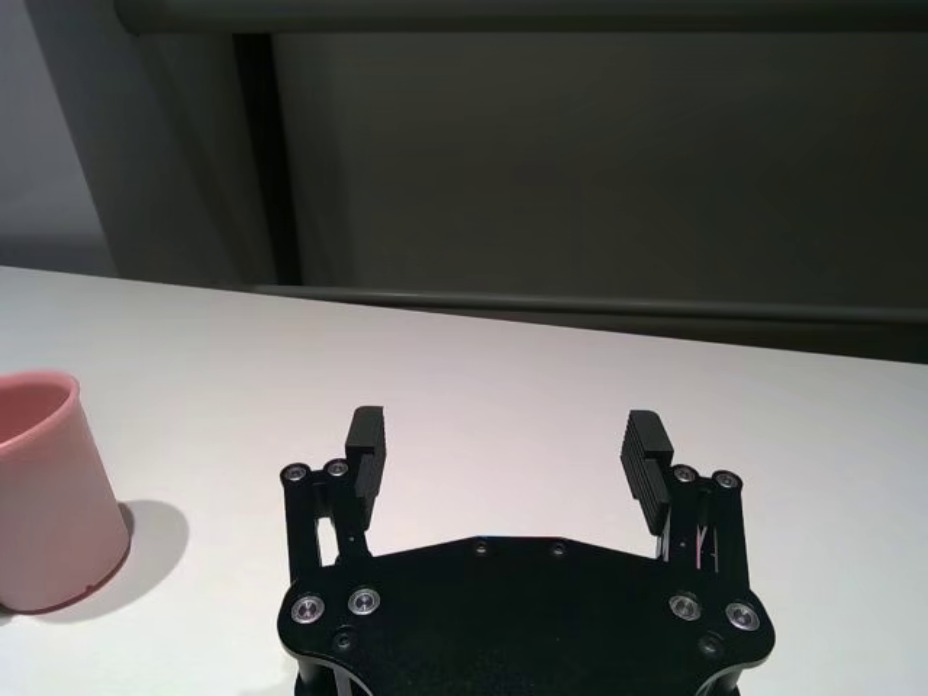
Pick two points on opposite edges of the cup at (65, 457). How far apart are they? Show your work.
Real span ≈ 10.2 cm
Edge pixels: (65, 373), (65, 606)
Span in the image = 606 − 373 = 233 px
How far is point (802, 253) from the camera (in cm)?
89.6
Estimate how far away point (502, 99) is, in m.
0.83
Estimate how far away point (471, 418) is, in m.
0.36
